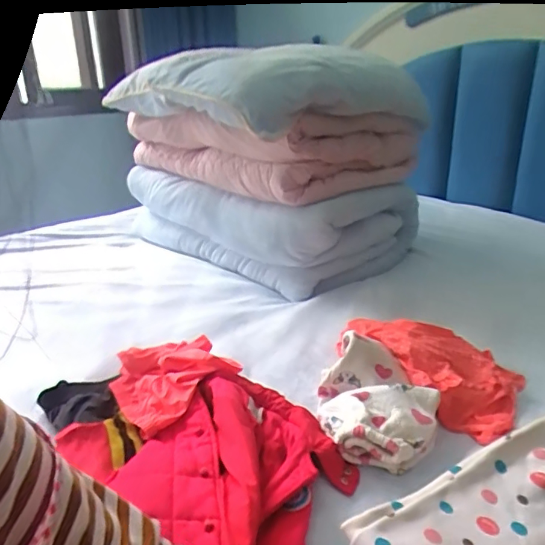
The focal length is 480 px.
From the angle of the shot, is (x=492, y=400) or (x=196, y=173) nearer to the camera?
(x=492, y=400)

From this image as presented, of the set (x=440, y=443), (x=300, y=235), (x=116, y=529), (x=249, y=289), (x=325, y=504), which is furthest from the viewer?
(x=249, y=289)

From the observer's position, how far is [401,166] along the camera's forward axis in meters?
1.28

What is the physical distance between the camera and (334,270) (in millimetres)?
1297

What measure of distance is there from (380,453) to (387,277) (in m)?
0.70

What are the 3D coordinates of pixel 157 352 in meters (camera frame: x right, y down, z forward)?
(-0.195, 0.136, 0.815)

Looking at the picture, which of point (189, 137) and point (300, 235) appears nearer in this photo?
point (300, 235)

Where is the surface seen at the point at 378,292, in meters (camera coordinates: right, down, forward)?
(0.275, 0.051, 1.248)

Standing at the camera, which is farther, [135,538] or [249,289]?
[249,289]

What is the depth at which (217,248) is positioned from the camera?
1.37m

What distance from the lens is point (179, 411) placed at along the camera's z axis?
72.6 cm

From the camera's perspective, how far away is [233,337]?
1042 mm

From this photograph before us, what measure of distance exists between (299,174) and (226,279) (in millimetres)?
424

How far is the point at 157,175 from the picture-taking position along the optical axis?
1502mm

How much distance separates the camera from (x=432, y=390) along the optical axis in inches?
29.34

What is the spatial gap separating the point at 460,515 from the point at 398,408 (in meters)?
0.17

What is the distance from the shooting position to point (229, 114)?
1.05 metres

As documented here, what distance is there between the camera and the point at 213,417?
28.02 inches

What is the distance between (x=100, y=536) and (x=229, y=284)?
41.55 inches

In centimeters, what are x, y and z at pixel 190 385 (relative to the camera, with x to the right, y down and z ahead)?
(-12.7, 17.5, 74.9)

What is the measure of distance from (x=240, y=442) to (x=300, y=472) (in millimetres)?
87

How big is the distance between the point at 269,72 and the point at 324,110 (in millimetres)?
157

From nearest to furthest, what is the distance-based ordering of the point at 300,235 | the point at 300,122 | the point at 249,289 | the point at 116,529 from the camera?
the point at 116,529 < the point at 300,122 < the point at 300,235 < the point at 249,289
